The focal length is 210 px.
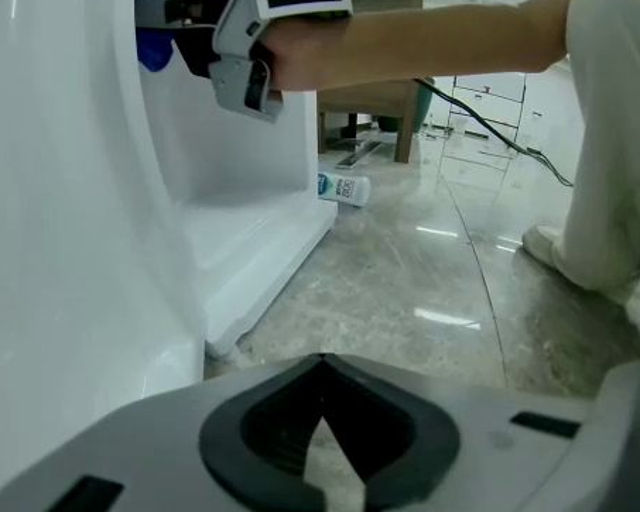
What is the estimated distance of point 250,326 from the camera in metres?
0.192

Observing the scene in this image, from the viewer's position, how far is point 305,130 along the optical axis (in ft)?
0.922

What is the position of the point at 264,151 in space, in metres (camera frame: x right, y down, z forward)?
(-0.086, -0.164, 0.307)

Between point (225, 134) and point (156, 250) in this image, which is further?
point (225, 134)

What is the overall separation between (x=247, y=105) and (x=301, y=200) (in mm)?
171

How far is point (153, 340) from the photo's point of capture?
107 mm

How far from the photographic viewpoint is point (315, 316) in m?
0.235

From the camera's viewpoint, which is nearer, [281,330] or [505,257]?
[281,330]

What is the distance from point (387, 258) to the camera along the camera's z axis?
31.8 cm

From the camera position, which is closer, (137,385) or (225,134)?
(137,385)

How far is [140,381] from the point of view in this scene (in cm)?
9.2

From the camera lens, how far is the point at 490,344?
192 mm

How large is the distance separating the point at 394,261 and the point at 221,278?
0.241 metres

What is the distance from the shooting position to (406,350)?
0.198m

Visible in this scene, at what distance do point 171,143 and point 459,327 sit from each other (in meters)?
0.464

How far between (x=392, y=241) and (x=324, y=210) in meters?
0.127

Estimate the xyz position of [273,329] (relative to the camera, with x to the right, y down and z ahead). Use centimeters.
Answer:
(-5.0, 7.9, 22.0)

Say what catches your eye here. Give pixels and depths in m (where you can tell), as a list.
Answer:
- cloth (153, 51)
- cabinet (243, 175): 0.330 m
